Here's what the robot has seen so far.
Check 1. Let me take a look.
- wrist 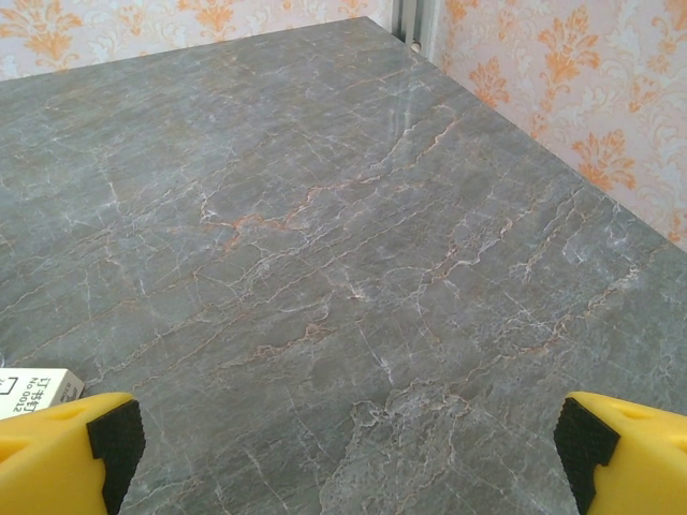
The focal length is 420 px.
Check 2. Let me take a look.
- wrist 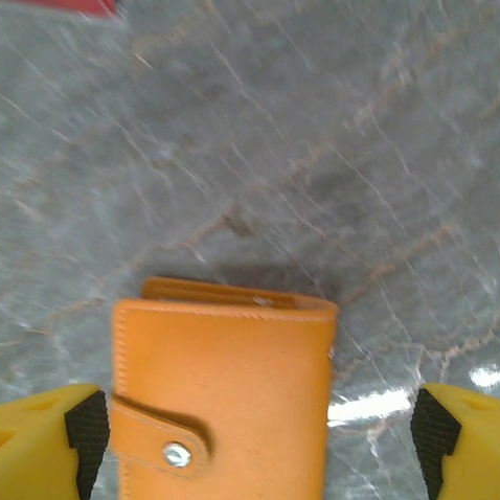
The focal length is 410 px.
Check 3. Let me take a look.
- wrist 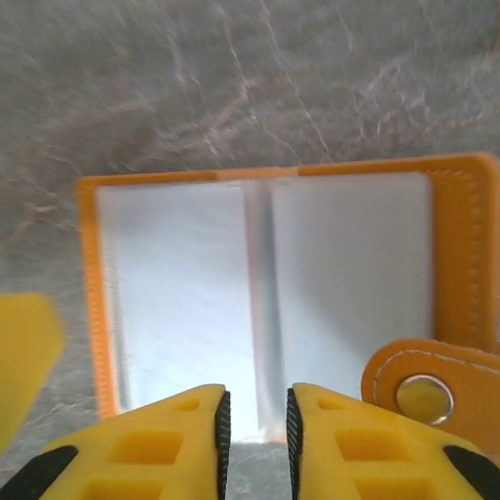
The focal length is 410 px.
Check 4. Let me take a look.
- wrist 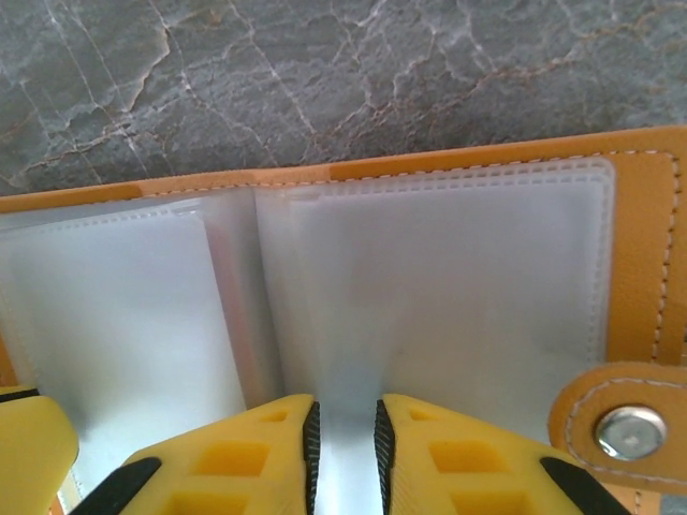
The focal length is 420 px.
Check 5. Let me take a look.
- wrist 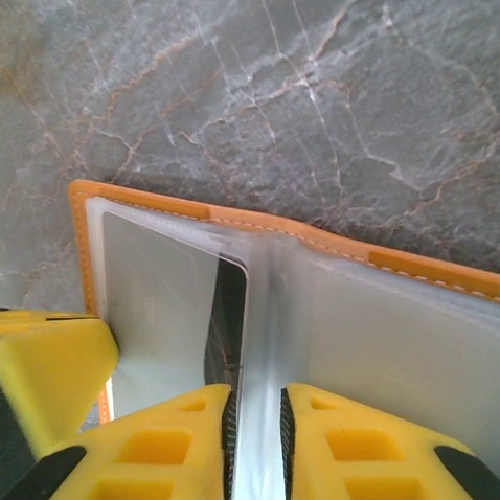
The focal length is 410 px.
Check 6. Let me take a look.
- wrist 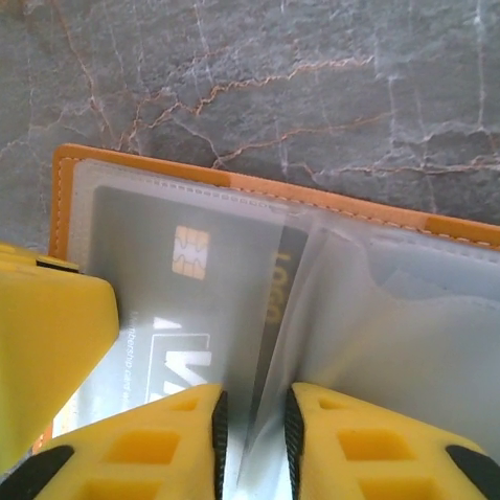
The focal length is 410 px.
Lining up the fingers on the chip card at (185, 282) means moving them 17 millimeters to the left and 23 millimeters up.
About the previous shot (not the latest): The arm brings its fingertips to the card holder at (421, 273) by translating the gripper 29 millimeters to the right, 36 millimeters up and 5 millimeters back.
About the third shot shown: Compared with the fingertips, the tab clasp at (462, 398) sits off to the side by 42 millimeters to the right.
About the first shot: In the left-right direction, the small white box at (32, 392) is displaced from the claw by 117 millimeters to the left.
